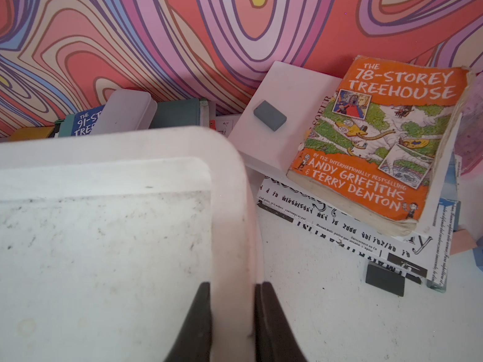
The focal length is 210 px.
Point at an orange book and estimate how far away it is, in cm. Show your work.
Position in the image: (371, 154)
Edges: (345, 212), (428, 67)
Span in the image = sqrt((428 - 345)**2 + (212 - 67)**2) = 167 px
True span ~ 20.1 cm
Depth = focal length * true span / span in the image = 210 * 20.1 / 167 = 25.3 cm
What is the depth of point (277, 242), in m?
0.334
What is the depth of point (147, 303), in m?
0.106
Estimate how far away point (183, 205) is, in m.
0.119
